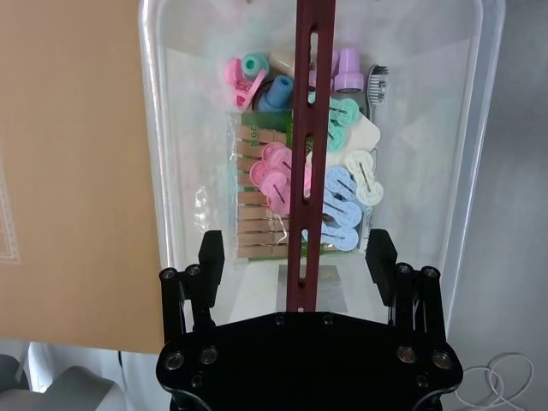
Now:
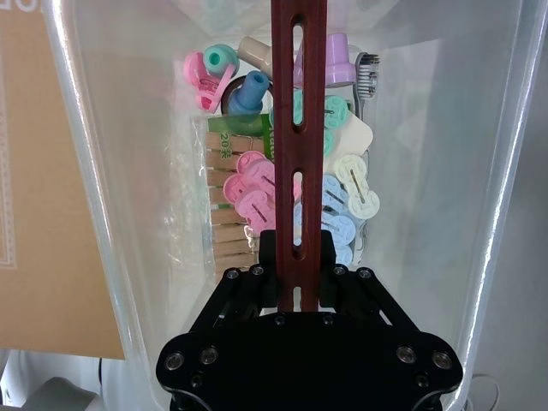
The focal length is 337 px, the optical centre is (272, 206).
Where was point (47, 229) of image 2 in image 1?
[47, 223]
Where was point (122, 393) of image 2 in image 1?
[142, 377]
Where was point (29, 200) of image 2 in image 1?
[25, 193]
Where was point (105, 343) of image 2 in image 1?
[119, 336]
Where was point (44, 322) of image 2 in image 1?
[55, 316]
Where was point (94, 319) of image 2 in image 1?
[104, 313]
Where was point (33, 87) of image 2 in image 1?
[15, 68]
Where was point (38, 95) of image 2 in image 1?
[20, 77]
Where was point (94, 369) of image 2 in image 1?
[114, 355]
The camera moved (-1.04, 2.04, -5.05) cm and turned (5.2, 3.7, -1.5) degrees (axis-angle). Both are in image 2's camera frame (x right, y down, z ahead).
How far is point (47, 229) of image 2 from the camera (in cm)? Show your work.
Same point in image 1: (47, 223)
Lens distortion: small
With the camera's turn undone = (47, 223) rotated by (-5.2, -3.7, 1.5) degrees = (11, 249)
Shift in x = 11 - 47 = -36 px
Pixels from centre = 11 - 272 = -261 px
Depth = (focal length * move right - pixels from centre * move ahead) / shift = (337 * (-1.04) - (-261) * (-5.05)) / (-36) = (-350.48 - 1318.05) / (-36) = -1668.53 / (-36) = 46.3 cm
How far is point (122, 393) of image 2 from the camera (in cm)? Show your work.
Same point in image 1: (142, 377)
Lens distortion: small
With the camera's turn undone = (142, 377) rotated by (-5.2, -3.7, 1.5) degrees = (103, 419)
Shift in y = 419 - 393 = 26 px
Pixels from centre = 419 - 206 = 213 px
Depth = (focal length * move down - pixels from centre * move ahead) / shift = (337 * 2.04 - 213 * (-5.05)) / 26 = (687.48 - (-1075.65)) / 26 = 1763.13 / 26 = 67.8 cm
